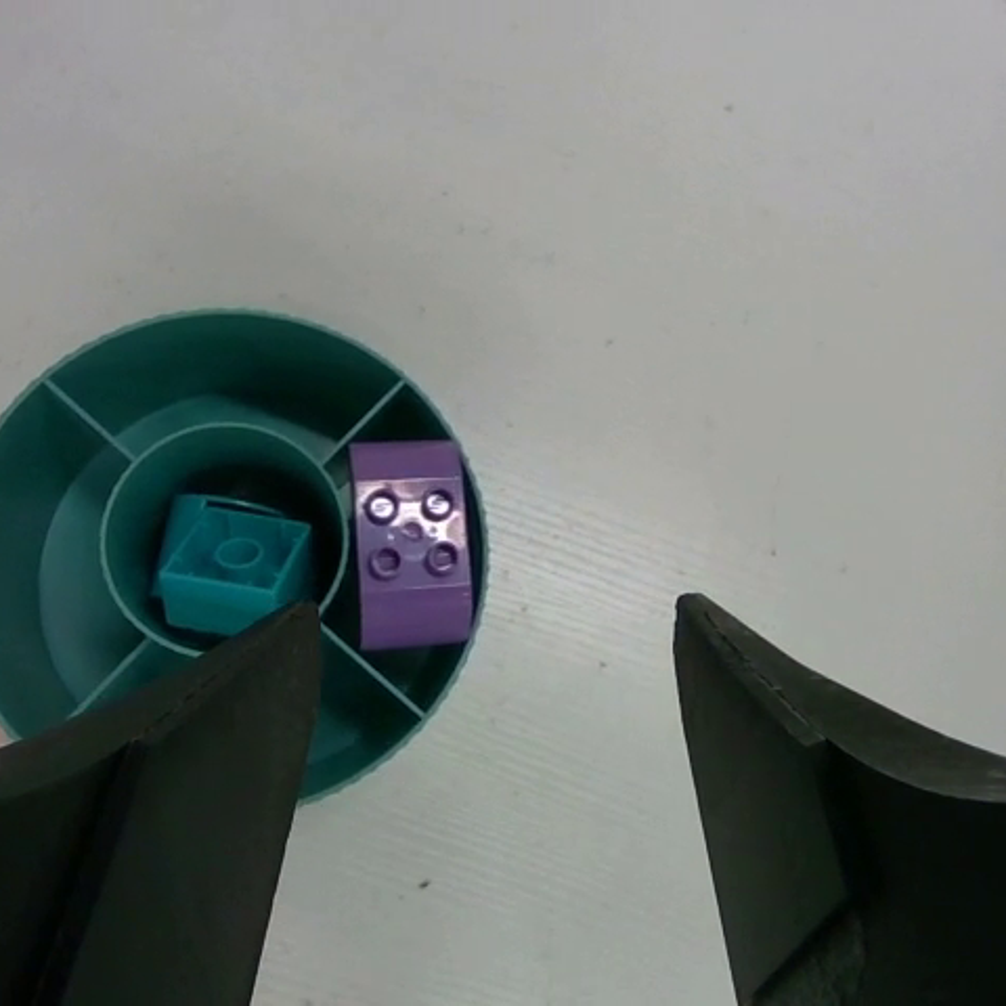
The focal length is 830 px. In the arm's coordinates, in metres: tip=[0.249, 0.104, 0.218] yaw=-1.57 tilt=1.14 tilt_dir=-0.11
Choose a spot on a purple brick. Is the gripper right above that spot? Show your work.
Purple brick: at (411, 543)
Spot straight below the gripper: (421, 662)
Offset right in the image ≈ -0.007 m
Offset up in the image ≈ 0.031 m
Image right, in the arm's axes = (cos(yaw), sin(yaw)) = (cos(-1.57), sin(-1.57)) = (0.001, -1.000)
Image up, in the arm's axes = (-sin(yaw), cos(yaw)) = (1.000, 0.001)
Move = offset right × image right + offset up × image up = -0.007 × (0.001, -1.000) + 0.031 × (1.000, 0.001) = (0.031, 0.007) m
New position = tip + move = (0.249, 0.104) + (0.031, 0.007) = (0.280, 0.111) m
Length of the move = √(0.031² + 0.007²) = 0.032 m
Lined up (within 0.02 m)? 0.032 ≥ 0.02, so no
